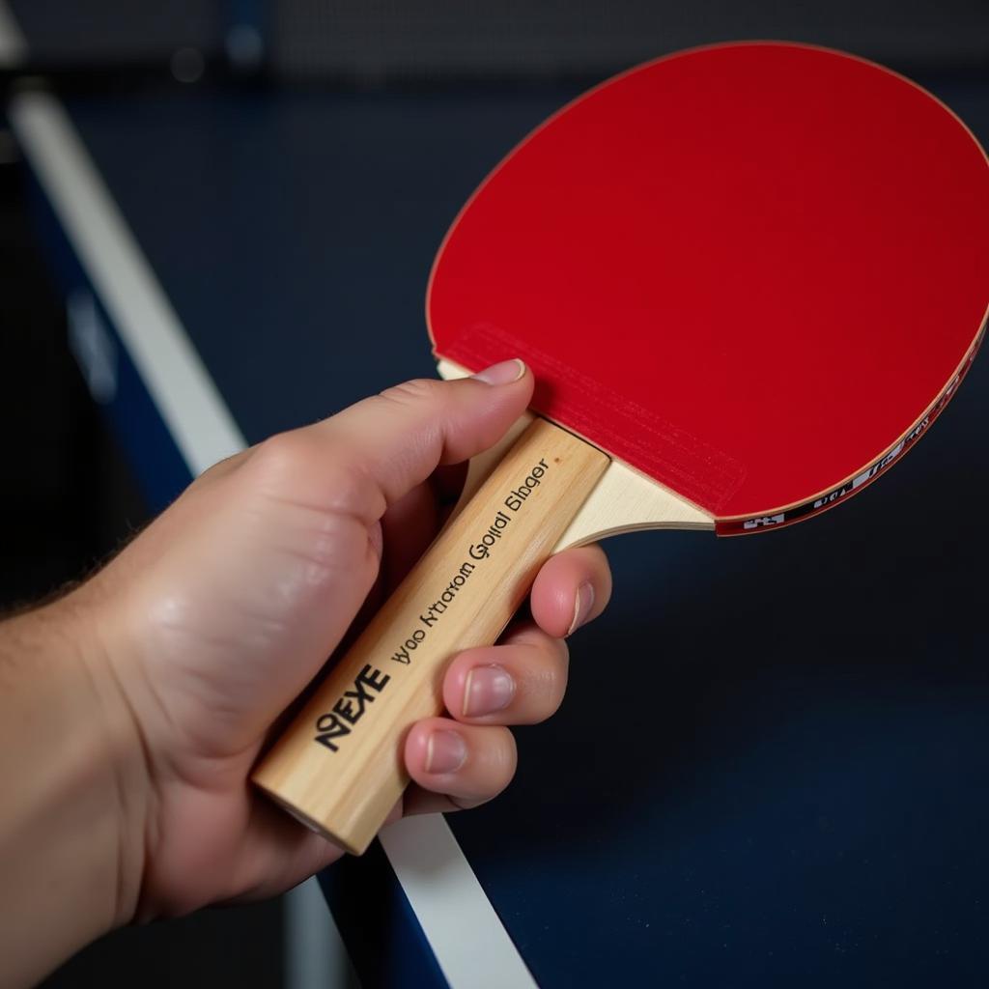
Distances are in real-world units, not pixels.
measured distance pixel (692,366) to pixel (169,403)	17 centimetres.
viewer distance to the paddle grip at (424,637)	37 centimetres.
3D dist pixel (642,397) to the paddle grip at (424,637)	8 centimetres.
nearer item, pixel (169,403) vs pixel (692,366)	Pixel (692,366).
distance from camera to pixel (914,560)	45 centimetres.
lens-to-pixel (642,397) distance	40 centimetres.
